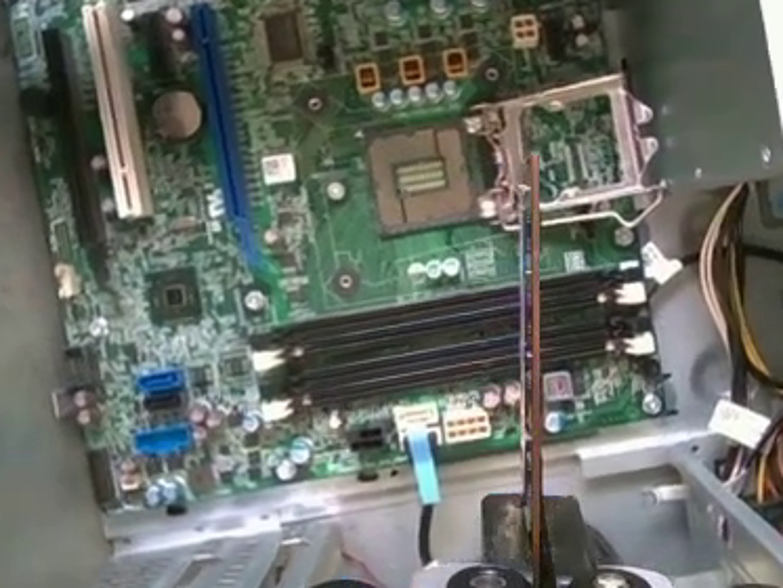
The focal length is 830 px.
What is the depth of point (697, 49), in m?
0.263
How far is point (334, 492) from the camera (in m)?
0.364
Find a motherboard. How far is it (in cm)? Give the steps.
Location: (288, 120)
Edges: (47, 226), (651, 148)
Apparent span = sqrt((651 - 47)^2 + (226 - 148)^2) = 609 px
Real span: about 25.1 cm
Depth = focal length * real span / apparent span = 830 * 25.1 / 609 = 34.2 cm
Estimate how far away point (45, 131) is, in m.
0.345
